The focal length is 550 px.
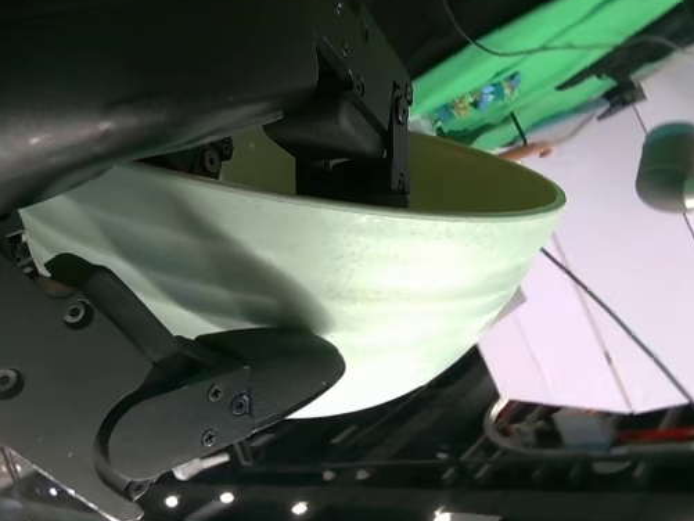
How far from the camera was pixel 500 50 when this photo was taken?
66.4 centimetres

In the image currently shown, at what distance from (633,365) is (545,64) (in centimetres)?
147.5

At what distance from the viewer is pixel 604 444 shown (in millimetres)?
4628

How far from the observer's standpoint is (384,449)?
5814mm

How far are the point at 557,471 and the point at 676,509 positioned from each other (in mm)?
1256

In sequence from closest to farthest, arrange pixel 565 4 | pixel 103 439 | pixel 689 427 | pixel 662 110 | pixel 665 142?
pixel 103 439, pixel 565 4, pixel 665 142, pixel 662 110, pixel 689 427

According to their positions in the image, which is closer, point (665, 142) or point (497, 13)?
point (497, 13)

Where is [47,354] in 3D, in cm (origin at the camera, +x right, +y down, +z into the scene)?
(-4.0, 1.3, 7.2)

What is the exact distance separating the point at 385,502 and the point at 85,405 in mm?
5450

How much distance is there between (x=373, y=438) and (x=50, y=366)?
623.7 cm

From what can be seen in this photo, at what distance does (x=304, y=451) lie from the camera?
620.4 centimetres

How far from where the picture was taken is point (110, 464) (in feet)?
0.259

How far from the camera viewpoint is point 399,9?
0.710 m

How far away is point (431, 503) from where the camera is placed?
4784 millimetres

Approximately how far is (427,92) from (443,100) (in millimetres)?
40

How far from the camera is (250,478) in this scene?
6194 millimetres

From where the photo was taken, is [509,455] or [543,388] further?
[509,455]

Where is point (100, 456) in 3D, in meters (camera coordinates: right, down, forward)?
(-0.036, 0.029, 0.078)

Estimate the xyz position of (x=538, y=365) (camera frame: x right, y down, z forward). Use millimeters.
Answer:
(757, 414, 2191)

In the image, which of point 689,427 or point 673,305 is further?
point 689,427

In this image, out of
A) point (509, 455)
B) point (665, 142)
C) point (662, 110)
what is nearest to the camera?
point (665, 142)

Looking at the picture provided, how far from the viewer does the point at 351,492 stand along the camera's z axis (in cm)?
540.1

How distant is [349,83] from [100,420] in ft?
0.243
